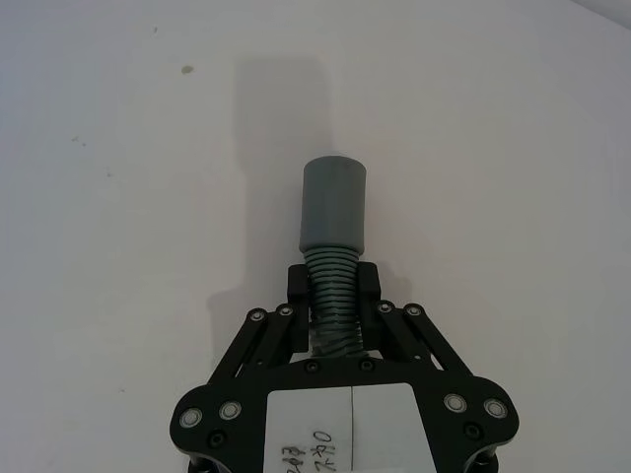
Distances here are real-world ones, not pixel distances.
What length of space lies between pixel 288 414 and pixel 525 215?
0.559 feet

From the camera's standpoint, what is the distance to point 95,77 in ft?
0.713

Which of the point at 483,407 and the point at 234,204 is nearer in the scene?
the point at 483,407

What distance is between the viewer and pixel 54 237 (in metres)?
0.191

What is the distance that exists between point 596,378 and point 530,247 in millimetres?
71

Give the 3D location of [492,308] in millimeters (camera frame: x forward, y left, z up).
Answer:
(194, -88, -37)

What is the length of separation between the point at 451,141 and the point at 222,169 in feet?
0.420

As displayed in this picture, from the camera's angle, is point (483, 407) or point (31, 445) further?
point (31, 445)

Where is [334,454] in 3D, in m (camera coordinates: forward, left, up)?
(0.094, -0.004, -0.054)

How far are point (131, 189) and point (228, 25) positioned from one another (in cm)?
11.8

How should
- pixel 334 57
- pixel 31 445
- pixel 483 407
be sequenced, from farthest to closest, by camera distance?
pixel 334 57
pixel 31 445
pixel 483 407

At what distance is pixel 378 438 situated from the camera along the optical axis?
0.097 m

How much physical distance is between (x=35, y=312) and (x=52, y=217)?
0.048m

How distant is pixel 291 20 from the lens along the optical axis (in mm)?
239

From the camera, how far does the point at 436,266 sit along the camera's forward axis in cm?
19.8

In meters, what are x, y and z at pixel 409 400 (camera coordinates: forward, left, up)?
(0.106, -0.025, -0.045)

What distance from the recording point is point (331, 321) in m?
0.161

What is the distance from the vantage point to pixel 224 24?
23.5 cm

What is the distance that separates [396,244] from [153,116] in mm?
150

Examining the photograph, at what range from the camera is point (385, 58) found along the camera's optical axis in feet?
0.767

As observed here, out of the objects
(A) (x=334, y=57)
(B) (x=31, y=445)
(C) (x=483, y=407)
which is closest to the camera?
(C) (x=483, y=407)

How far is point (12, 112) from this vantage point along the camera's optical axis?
20.8 cm
